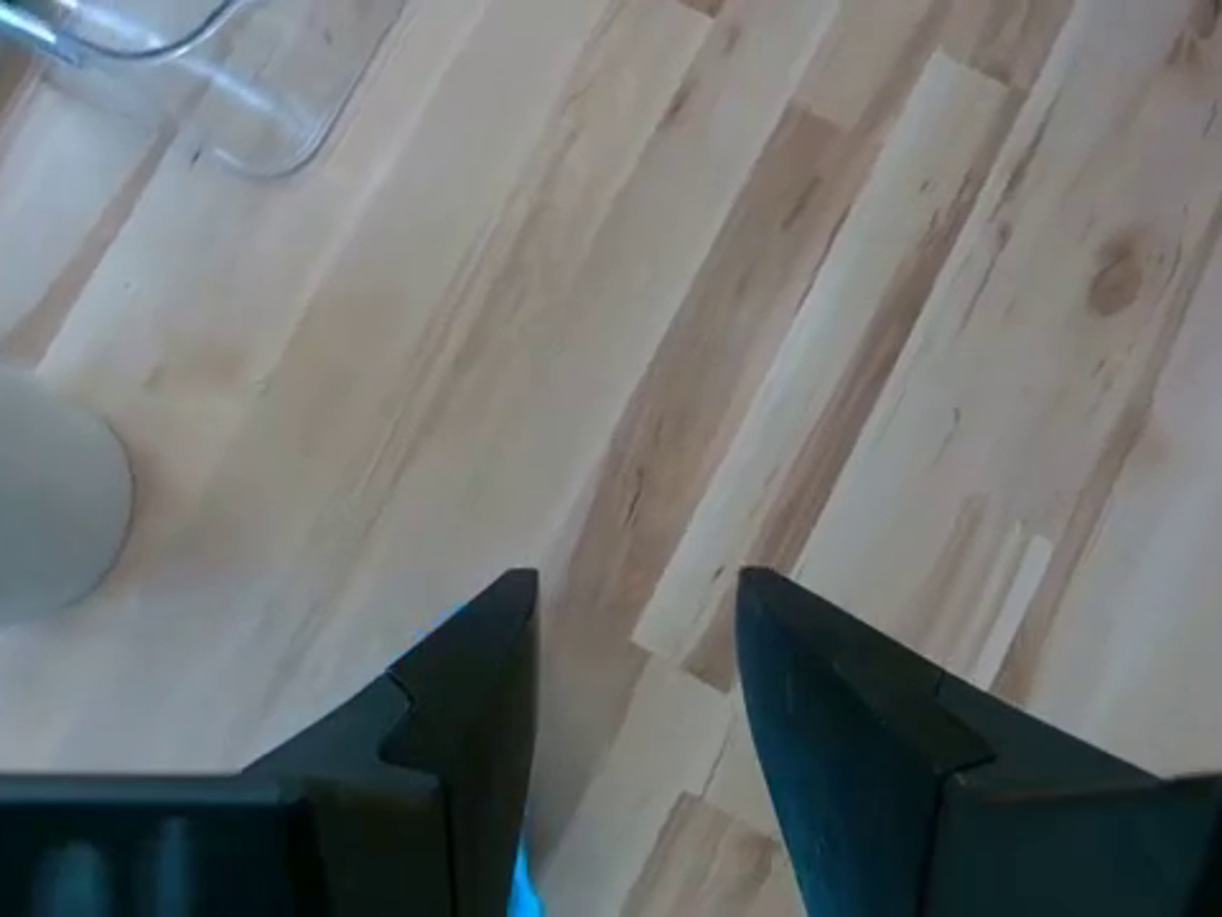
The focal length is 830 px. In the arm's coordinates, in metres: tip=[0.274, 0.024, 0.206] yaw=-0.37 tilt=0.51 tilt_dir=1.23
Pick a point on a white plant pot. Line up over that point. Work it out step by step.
White plant pot: at (3, 500)
Going straight down, the gripper lands at: (614, 603)
Offset right in the image ≈ -0.180 m
Offset up in the image ≈ 0.031 m
Image right, in the arm's axes = (cos(yaw), sin(yaw)) = (cos(-0.37), sin(-0.37)) = (0.932, -0.362)
Image up, in the arm's axes = (-sin(yaw), cos(yaw)) = (0.362, 0.932)
Move = offset right × image right + offset up × image up = -0.180 × (0.932, -0.362) + 0.031 × (0.362, 0.932) = (-0.157, 0.094) m
New position = tip + move = (0.274, 0.024) + (-0.157, 0.094) = (0.117, 0.118) m
Distance to move = √((-0.157)² + 0.094²) = 0.183 m
Lined up before moving (within 0.02 m)? 0.183 ≥ 0.02, so no
